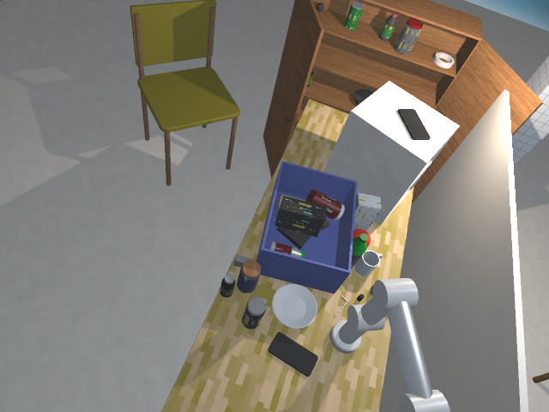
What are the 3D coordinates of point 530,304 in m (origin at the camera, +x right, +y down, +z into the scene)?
(1.497, 0.574, 2.326)

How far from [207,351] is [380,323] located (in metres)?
0.530

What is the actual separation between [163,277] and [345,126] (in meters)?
1.167

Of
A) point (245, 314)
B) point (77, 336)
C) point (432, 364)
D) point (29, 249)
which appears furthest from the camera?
point (29, 249)

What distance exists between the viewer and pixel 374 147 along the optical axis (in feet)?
4.713

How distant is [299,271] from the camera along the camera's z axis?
1.340 metres

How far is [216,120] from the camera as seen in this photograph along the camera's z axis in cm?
206.8

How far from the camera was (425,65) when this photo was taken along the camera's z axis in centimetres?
203.2

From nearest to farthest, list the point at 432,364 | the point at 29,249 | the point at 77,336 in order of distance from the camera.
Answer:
the point at 432,364 → the point at 77,336 → the point at 29,249

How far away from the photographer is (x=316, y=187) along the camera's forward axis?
1586mm

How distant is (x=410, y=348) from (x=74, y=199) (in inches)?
74.33

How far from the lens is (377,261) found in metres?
1.455

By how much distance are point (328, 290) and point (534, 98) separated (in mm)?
1187

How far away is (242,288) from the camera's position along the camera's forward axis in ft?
4.374

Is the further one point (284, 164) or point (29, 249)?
point (29, 249)

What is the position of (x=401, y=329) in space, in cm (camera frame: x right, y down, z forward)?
(30.7, 29.6, 95.8)

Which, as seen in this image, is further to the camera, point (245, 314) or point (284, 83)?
point (284, 83)

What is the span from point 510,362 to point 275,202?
0.939 meters

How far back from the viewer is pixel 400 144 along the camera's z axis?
1.360 metres

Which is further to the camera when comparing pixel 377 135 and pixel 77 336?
pixel 77 336

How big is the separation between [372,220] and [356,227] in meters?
0.080

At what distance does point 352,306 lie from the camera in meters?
1.168

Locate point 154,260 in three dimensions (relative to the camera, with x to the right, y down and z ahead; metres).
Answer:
(-0.612, 0.278, 2.034)
